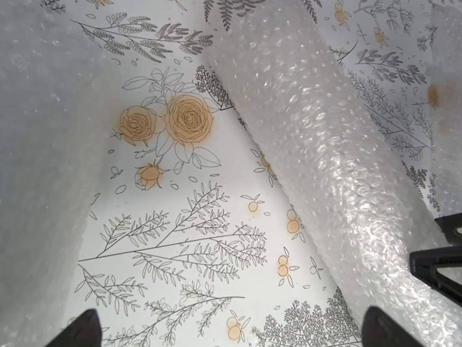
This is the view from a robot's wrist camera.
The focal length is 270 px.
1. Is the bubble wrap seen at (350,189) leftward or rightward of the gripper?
Confirmed: right.
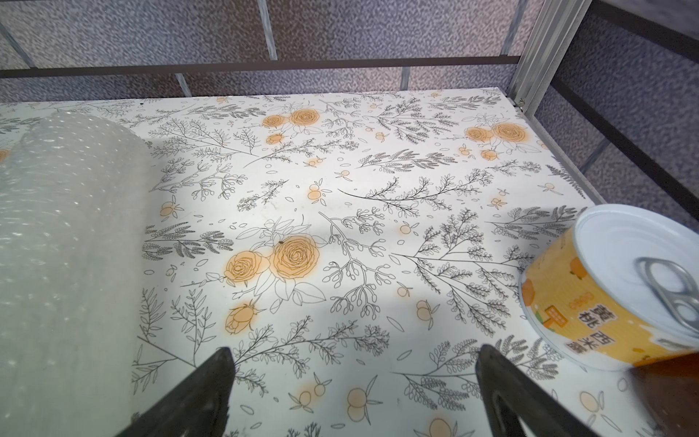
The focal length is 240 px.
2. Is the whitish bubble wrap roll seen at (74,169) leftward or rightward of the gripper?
Confirmed: left.
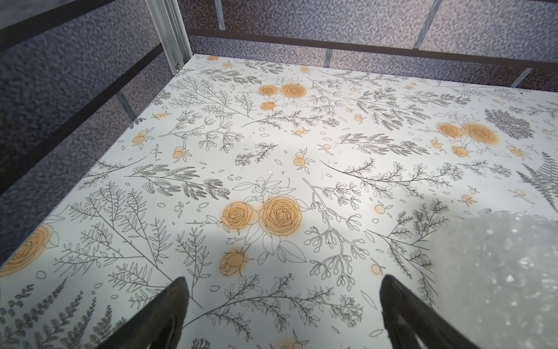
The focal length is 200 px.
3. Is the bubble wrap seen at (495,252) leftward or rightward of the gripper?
Confirmed: right.
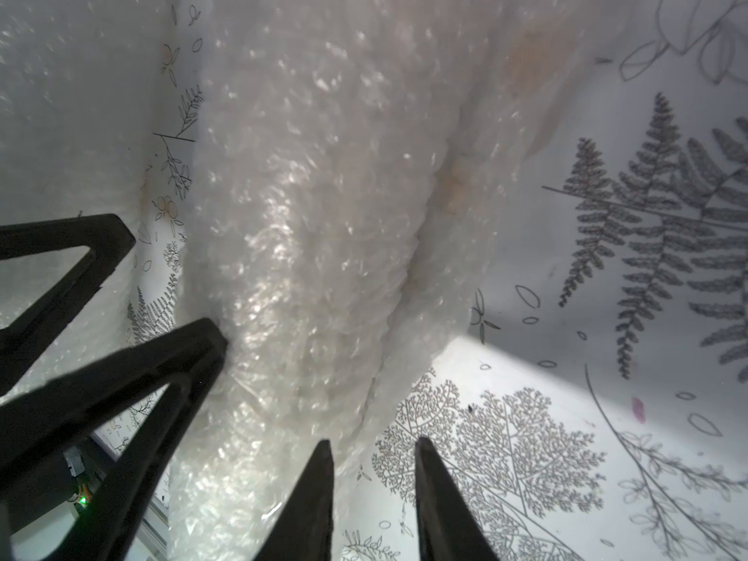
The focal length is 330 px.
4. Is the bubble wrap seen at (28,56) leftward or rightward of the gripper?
Confirmed: left.
